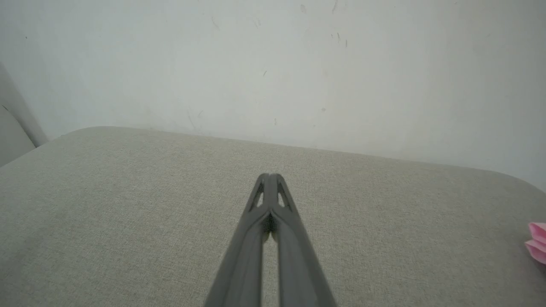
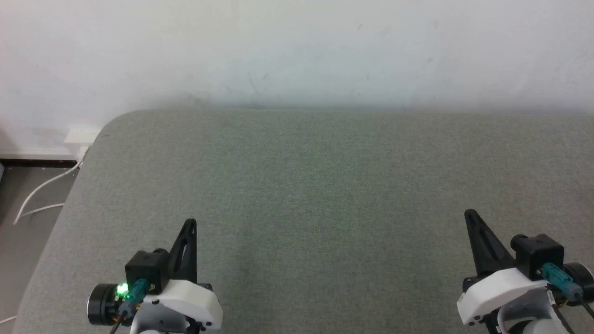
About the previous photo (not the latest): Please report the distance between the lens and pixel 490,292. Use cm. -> 20
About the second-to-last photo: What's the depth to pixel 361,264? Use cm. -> 22
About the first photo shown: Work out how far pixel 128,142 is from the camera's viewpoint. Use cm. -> 45
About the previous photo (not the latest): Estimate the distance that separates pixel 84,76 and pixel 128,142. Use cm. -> 40
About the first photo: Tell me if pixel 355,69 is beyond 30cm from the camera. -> Yep
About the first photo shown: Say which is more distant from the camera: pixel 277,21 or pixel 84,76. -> pixel 84,76
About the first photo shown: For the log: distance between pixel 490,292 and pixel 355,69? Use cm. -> 42
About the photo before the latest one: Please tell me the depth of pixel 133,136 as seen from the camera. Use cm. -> 47
